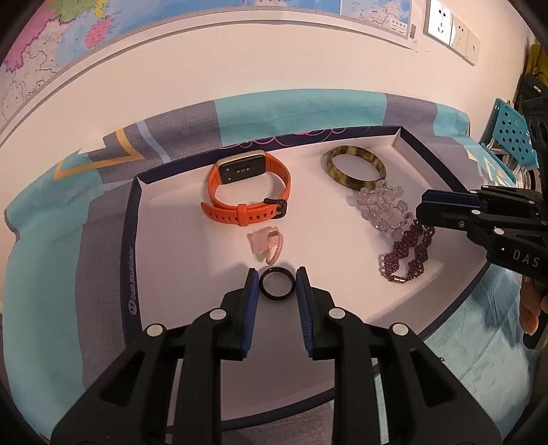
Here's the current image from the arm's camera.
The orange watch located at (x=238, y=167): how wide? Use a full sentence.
A gripper closing on the orange watch located at (x=238, y=167) needs an opening of about 2.5 inches.

